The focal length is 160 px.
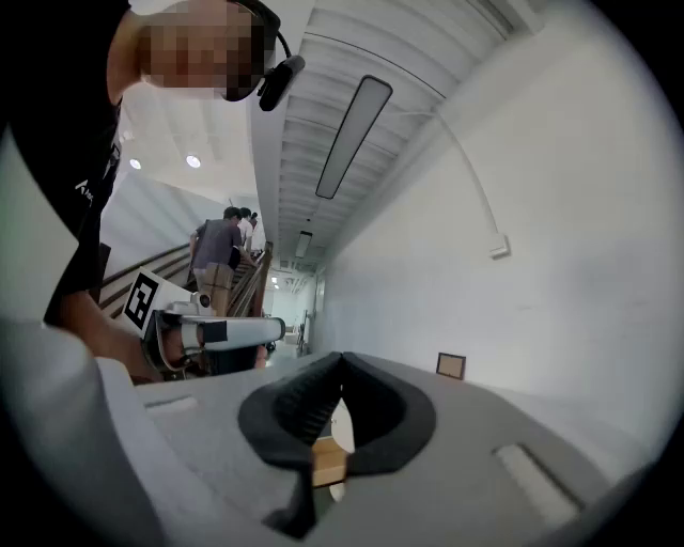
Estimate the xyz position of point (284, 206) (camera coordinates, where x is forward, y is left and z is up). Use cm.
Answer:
(267.6, 100.4, 117.5)

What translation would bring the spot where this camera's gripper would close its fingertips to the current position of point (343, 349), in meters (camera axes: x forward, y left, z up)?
(2.049, -0.043, -1.048)

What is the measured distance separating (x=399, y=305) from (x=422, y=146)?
4.692 ft

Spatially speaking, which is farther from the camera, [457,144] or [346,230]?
[346,230]

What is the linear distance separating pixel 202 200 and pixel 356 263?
3689 mm

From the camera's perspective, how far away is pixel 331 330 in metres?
2.788

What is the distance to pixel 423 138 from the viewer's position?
1.132 m

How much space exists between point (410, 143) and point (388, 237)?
3.409ft

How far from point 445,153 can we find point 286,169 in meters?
1.841

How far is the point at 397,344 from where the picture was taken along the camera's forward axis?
1.150 metres

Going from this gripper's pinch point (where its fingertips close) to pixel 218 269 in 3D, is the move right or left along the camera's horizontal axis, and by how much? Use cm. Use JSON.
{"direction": "left", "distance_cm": 89.6}

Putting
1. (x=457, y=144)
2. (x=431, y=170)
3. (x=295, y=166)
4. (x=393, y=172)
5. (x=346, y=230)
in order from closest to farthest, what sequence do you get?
(x=457, y=144)
(x=431, y=170)
(x=393, y=172)
(x=295, y=166)
(x=346, y=230)

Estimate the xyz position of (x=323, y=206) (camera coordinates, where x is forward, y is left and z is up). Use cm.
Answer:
(263.9, 30.4, 112.8)

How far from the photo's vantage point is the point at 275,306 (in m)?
4.948

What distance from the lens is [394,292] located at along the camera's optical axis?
4.302ft

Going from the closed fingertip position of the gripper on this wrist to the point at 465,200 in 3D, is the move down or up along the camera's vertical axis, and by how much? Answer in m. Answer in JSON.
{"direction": "up", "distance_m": 0.481}

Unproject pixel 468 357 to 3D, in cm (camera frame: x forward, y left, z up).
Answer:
(61.6, -62.8, -41.9)

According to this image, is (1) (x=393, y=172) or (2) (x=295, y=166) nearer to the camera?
(1) (x=393, y=172)

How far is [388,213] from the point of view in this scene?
1604mm

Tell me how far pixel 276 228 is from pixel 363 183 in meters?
1.997

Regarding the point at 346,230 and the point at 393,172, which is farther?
the point at 346,230

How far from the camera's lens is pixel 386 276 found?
4.852ft

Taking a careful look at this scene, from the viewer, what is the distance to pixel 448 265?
85.4cm

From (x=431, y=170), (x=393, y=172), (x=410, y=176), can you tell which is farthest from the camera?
(x=393, y=172)

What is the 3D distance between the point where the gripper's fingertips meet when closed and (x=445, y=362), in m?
0.947

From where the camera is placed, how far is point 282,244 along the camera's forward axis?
423.7cm

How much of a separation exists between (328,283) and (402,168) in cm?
270.2
